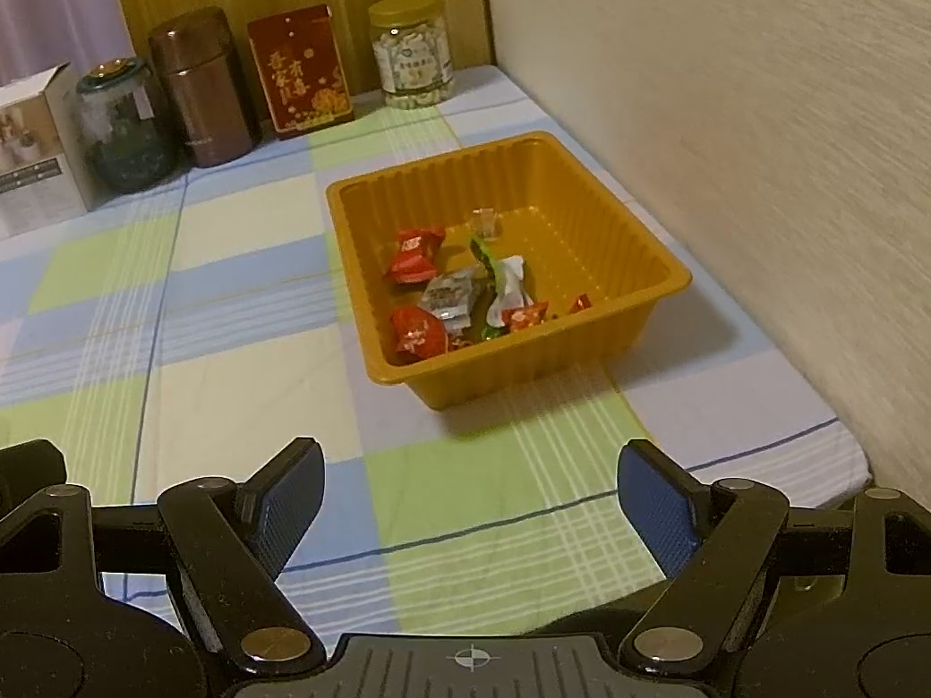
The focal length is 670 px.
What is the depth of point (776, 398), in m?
0.405
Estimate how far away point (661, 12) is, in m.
0.473
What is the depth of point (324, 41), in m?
0.787
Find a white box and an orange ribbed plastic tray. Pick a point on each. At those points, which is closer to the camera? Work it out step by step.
White box: at (22, 130), depth ≈ 68.7 cm
Orange ribbed plastic tray: at (579, 239), depth ≈ 54.8 cm
Comparison: 54.8 < 68.7
Closer: orange ribbed plastic tray
